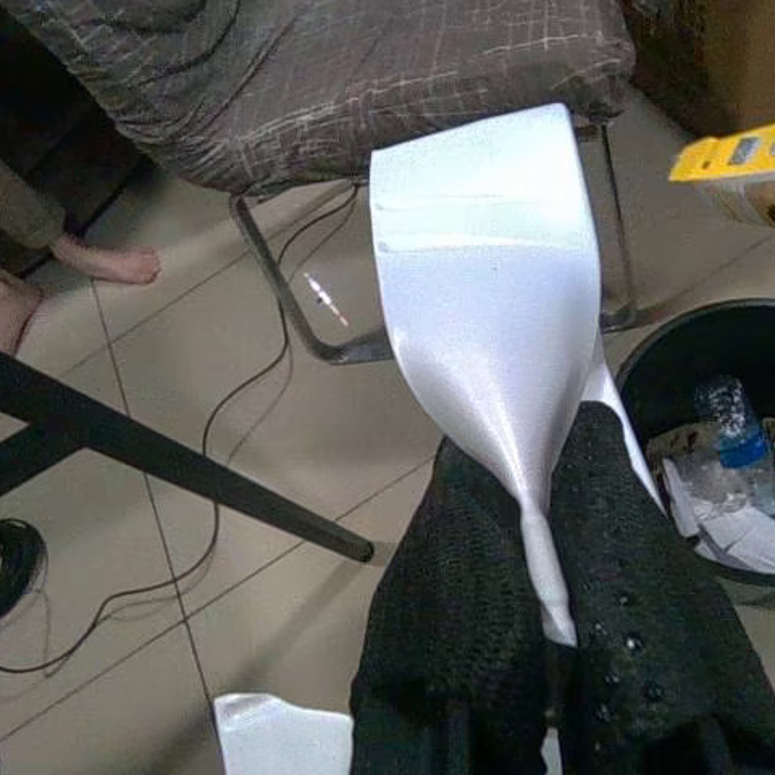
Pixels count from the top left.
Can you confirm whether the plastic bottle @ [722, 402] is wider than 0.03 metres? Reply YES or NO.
YES
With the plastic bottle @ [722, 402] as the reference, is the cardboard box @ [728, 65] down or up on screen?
up
